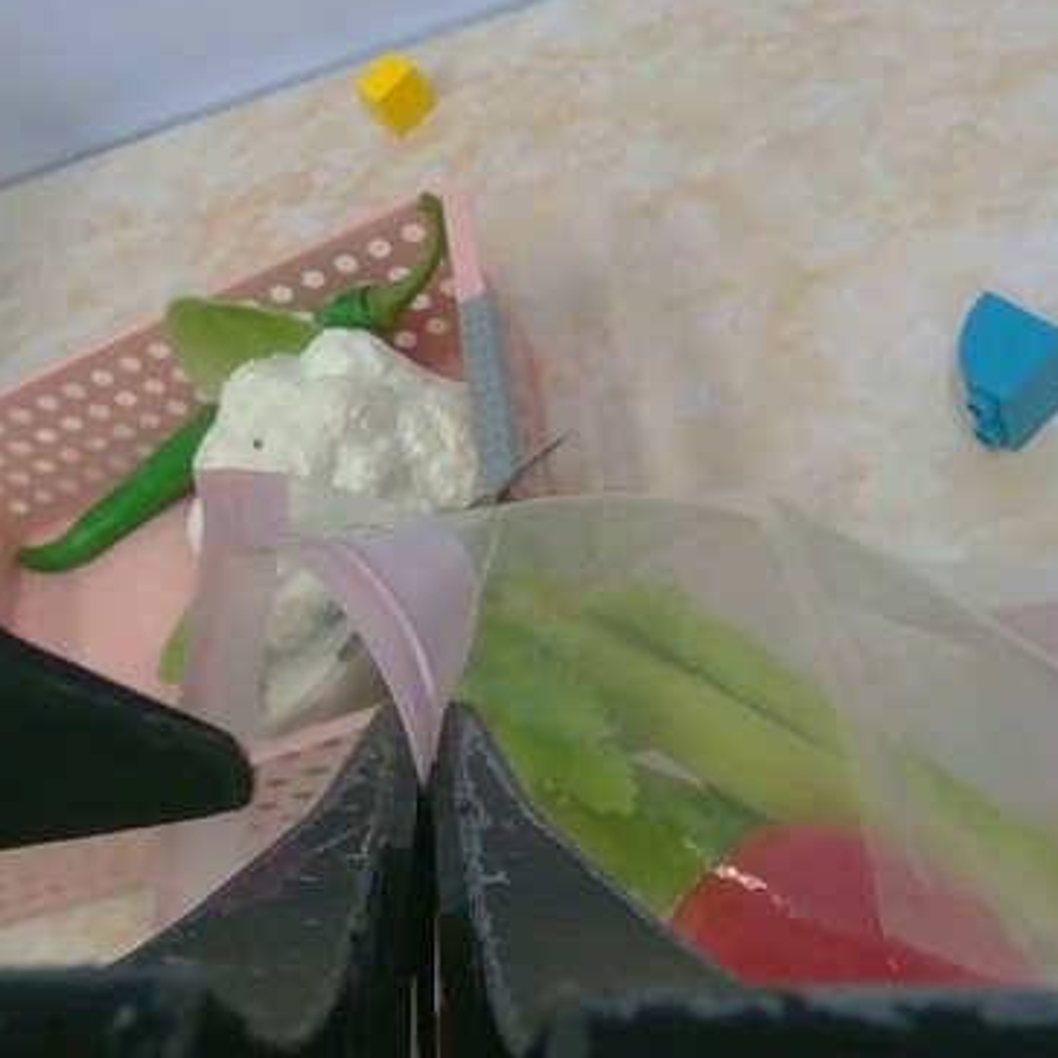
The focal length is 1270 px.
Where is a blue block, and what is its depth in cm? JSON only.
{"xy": [1015, 348], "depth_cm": 38.3}
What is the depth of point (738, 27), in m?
0.55
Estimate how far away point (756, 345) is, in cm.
46.7
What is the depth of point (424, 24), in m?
0.69
